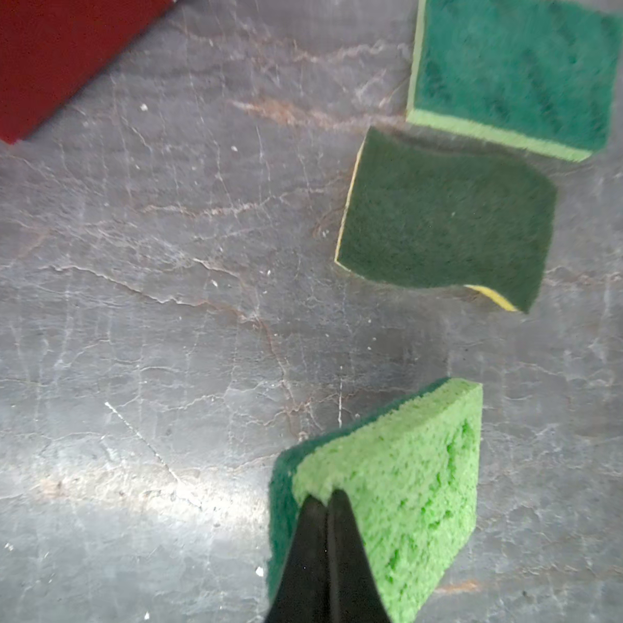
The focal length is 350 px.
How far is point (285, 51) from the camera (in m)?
0.187
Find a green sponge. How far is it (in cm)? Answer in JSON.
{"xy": [513, 66], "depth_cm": 18.7}
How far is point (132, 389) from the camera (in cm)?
17.5
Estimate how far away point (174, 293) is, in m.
0.178
